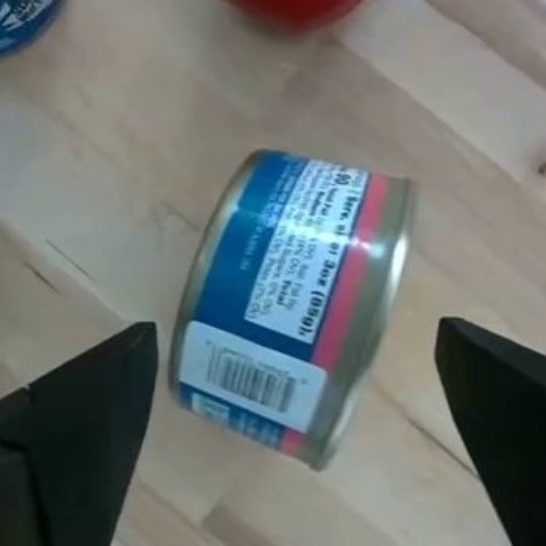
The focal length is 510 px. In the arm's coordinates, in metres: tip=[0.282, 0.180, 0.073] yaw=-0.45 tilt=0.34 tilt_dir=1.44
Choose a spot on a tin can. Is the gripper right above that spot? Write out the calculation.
Tin can: at (287, 303)
Spot straight below the gripper: (310, 347)
Offset right in the picture ≈ -0.004 m
Offset up in the picture ≈ 0.009 m
Picture right, in the arm's axes = (cos(yaw), sin(yaw)) = (cos(-0.45), sin(-0.45)) = (0.900, -0.435)
Picture up, in the arm's axes = (-sin(yaw), cos(yaw)) = (0.435, 0.900)
Move = offset right * picture right + offset up * picture up = -0.004 * (0.900, -0.435) + 0.009 * (0.435, 0.900) = (0.000, 0.010) m
New position = tip + move = (0.282, 0.180) + (0.000, 0.010) = (0.282, 0.190) m
Distance to move = sqrt(0.000^2 + 0.010^2) = 0.010 m
Lined up (within 0.02 m)? 0.010 < 0.02, so yes
